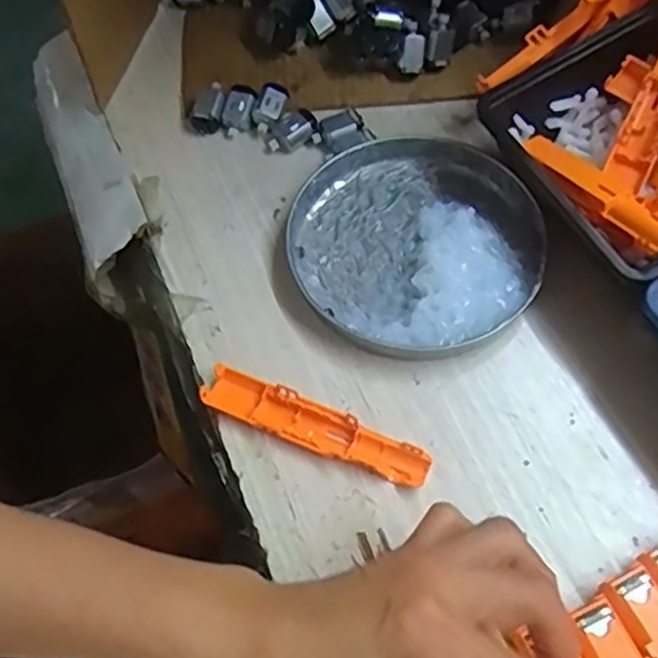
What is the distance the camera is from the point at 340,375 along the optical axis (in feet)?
1.264

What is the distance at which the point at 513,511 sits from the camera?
0.344m

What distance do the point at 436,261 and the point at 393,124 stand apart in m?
0.125

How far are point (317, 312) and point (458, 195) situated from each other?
4.75 inches

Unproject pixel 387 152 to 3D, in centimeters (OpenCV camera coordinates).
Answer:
(3.6, -11.1, 43.9)

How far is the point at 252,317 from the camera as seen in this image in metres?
0.403

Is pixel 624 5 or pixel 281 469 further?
pixel 624 5

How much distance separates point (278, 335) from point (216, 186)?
0.371 ft

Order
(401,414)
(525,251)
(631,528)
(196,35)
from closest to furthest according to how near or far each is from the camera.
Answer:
(631,528)
(401,414)
(525,251)
(196,35)

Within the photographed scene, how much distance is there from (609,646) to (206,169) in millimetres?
345

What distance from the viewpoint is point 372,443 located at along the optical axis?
354 mm

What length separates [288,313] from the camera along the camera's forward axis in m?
0.402

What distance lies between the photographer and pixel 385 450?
1.158 ft

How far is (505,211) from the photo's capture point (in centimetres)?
42.8

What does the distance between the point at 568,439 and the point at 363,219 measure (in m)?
0.174

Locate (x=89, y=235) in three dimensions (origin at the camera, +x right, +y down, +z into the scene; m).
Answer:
(-0.147, -0.057, 0.430)

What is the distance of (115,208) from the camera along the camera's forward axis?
436mm

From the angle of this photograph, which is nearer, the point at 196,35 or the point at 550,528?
the point at 550,528

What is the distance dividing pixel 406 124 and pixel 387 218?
0.264 feet

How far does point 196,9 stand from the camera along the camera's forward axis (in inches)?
20.00

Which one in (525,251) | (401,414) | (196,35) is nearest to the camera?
(401,414)

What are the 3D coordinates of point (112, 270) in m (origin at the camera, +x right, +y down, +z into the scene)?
(-0.135, -0.036, 0.436)

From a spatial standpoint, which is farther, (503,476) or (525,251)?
(525,251)
